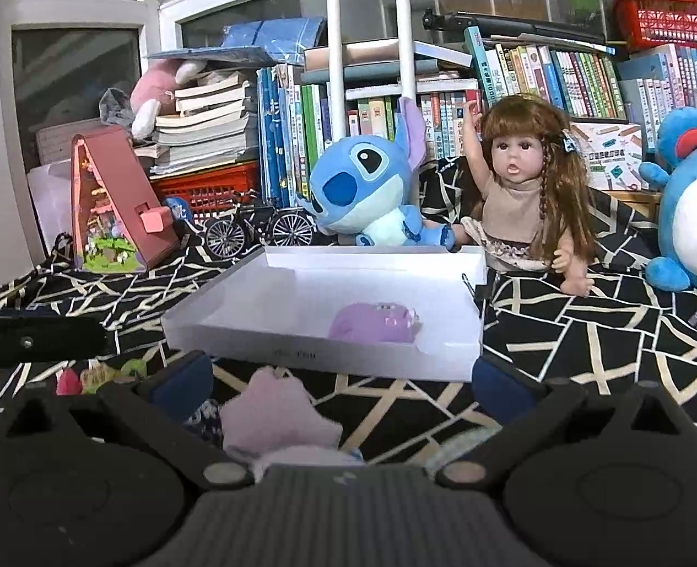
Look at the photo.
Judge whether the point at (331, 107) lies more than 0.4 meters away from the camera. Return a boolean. True
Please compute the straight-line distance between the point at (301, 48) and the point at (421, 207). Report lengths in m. 0.409 meters.
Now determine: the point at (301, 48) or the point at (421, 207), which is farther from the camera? The point at (301, 48).
